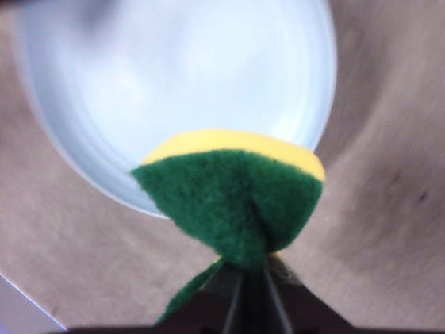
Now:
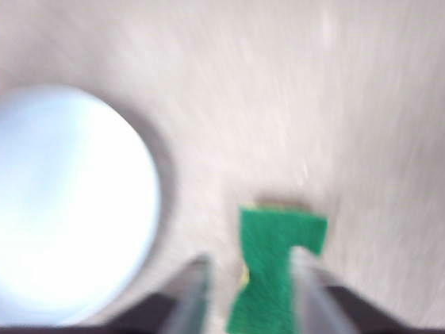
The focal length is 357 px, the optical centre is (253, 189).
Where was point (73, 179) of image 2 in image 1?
[215, 86]
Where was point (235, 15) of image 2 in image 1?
out of view
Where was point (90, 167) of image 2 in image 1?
[235, 78]
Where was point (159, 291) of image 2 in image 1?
on the gripper
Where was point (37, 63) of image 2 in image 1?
out of view
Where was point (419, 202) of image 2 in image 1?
out of view
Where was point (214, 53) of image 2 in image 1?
out of view
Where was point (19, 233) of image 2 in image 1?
[154, 124]
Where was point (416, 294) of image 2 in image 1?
out of view
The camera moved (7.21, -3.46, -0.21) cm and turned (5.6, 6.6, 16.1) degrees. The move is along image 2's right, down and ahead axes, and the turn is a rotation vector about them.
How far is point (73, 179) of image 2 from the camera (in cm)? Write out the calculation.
Match in image 1: (215, 86)
Lens distortion: small
With the camera's turn undone = (215, 86) rotated by (-5.6, -6.6, -16.1) degrees = (152, 141)
Disparity in x = 152 − 73 = 79 px
Pixels from centre = 152 − 253 = -101 px
Depth = (focal length × move right − pixels from centre × move ahead) ÷ disparity = (357 × 7.21 − (-101) × (-0.21)) ÷ 79 = (2573.97 − 21.21) ÷ 79 = 2552.76 ÷ 79 = 32.3 cm
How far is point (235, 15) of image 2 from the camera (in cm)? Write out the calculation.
Match in image 1: out of view, so can't triangulate
Estimated depth ≈ 35.1 cm
